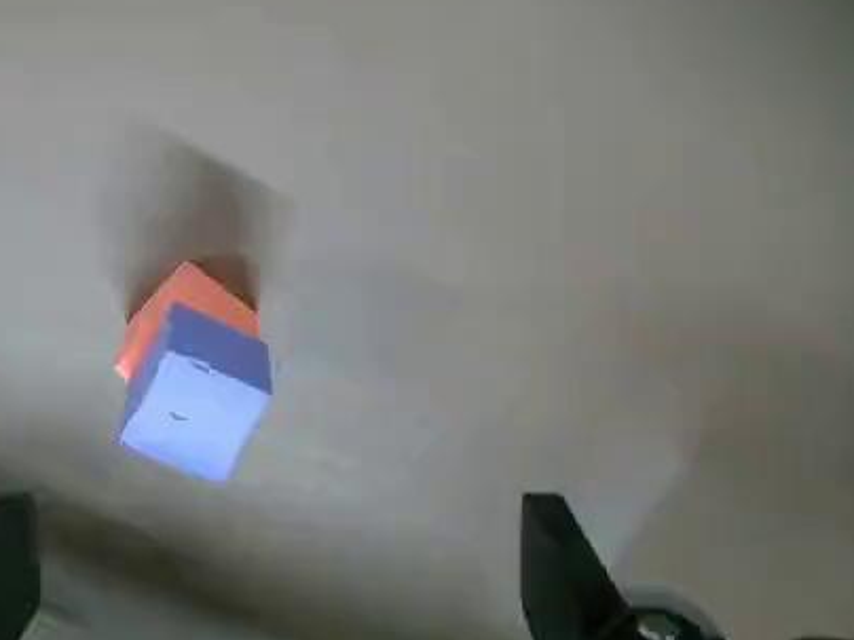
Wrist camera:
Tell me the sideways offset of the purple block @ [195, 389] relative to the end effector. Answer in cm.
left 6.0

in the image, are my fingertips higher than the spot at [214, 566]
yes

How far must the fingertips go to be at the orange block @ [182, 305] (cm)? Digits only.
31.1

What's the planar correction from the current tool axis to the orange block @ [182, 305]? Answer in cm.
left 7.5 / down 3.2

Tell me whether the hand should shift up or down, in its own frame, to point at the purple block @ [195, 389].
down

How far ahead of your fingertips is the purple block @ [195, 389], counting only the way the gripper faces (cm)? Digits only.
24.7

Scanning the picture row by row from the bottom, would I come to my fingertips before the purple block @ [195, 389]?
yes

